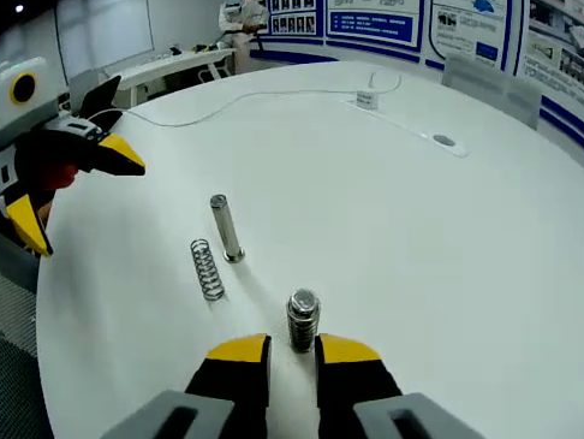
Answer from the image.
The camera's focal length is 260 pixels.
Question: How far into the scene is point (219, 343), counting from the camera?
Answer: approximately 146 mm

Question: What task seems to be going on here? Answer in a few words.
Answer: Putting springs onto metal pins

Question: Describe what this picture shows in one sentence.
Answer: Yellow-tipped black gripper fingers are positioned around a small metal pin with a spring on it on a white table, with another pin and a spring lying nearby and a second gripper at the left.

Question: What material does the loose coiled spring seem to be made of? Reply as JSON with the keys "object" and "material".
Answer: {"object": "spring", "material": "metal"}

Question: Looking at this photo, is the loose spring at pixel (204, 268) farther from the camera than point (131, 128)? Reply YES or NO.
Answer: NO

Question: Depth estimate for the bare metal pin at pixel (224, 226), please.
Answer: approximately 170 mm

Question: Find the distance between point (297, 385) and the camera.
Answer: approximately 126 mm

